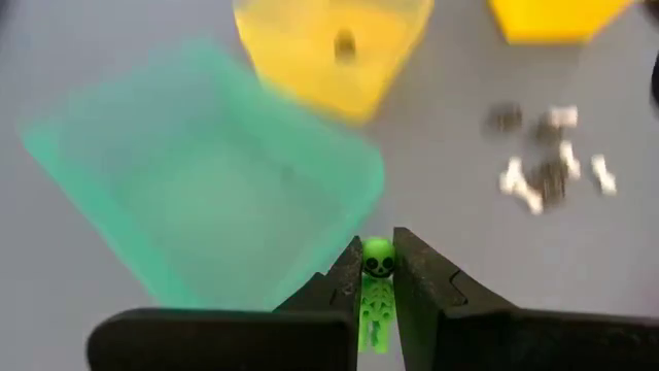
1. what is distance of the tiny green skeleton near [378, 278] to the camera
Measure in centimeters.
9.6 cm.
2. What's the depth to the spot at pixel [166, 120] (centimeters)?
25.8 cm.
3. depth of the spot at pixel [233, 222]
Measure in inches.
9.1 in.
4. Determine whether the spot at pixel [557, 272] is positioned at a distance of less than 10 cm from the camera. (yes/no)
No.
